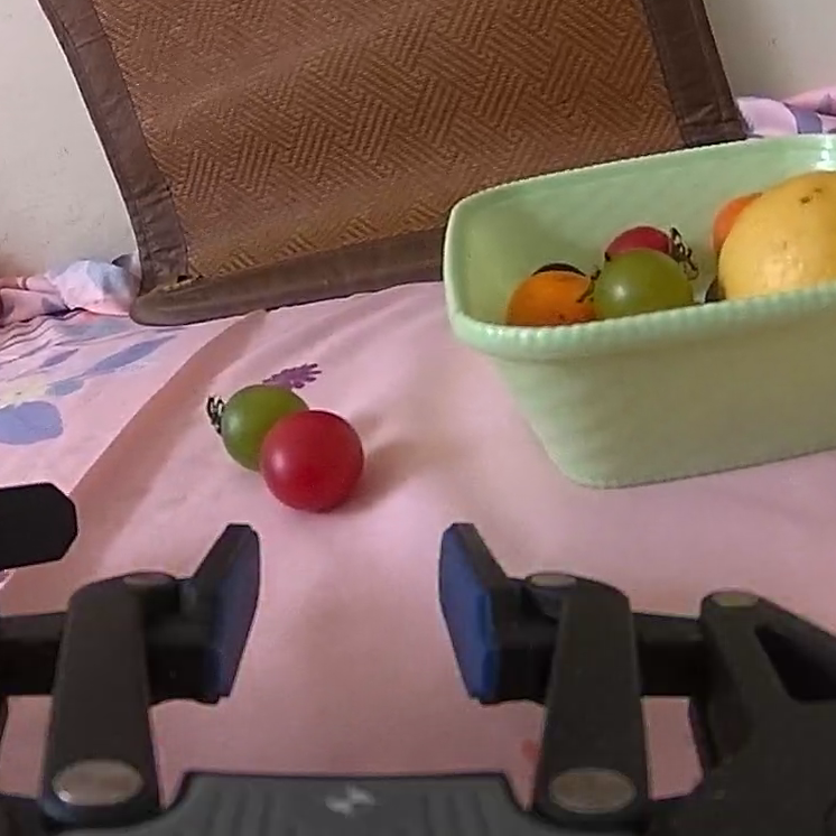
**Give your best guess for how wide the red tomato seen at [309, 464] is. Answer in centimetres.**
3.0 cm

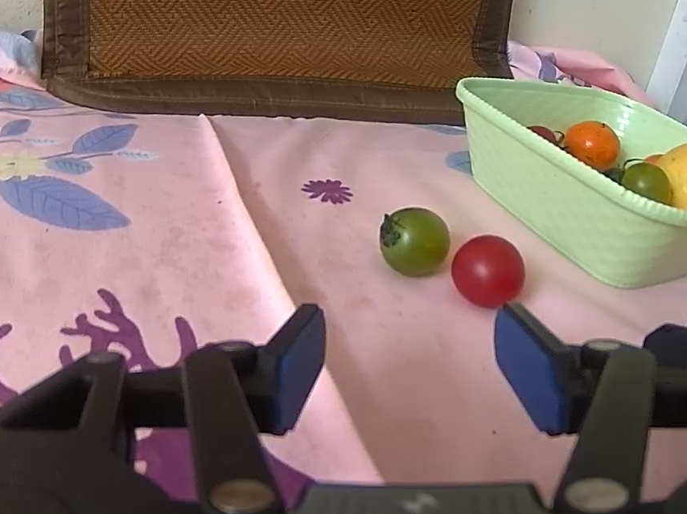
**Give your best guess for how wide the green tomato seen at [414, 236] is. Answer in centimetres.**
2.9 cm

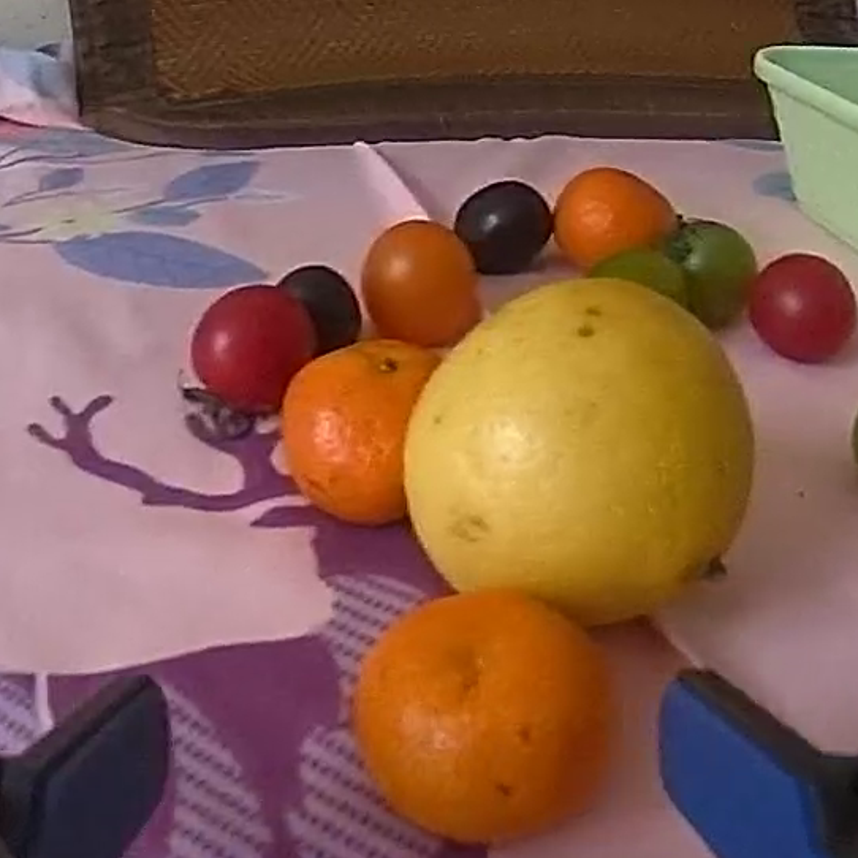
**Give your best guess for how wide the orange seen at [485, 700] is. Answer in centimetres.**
3.9 cm

